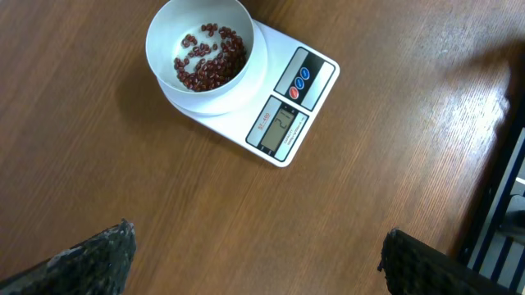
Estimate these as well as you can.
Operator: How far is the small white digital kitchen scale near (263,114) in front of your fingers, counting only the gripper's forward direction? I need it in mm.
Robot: Roughly 248 millimetres ahead of the tips.
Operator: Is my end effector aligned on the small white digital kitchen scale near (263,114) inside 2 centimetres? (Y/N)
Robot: N
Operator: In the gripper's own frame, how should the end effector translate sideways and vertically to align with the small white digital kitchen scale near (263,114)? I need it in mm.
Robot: Shift 1 millimetre right and 37 millimetres down.
